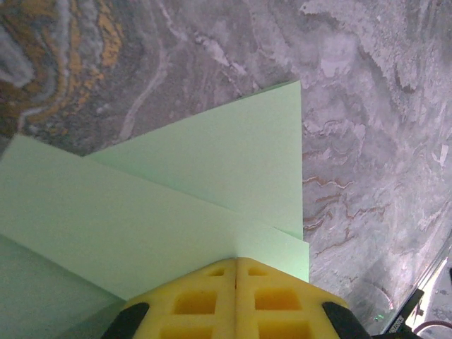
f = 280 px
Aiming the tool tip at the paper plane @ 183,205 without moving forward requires 1 cm to the left and 3 cm up.
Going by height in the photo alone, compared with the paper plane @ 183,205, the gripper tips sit lower.
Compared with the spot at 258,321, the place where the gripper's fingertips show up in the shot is higher.
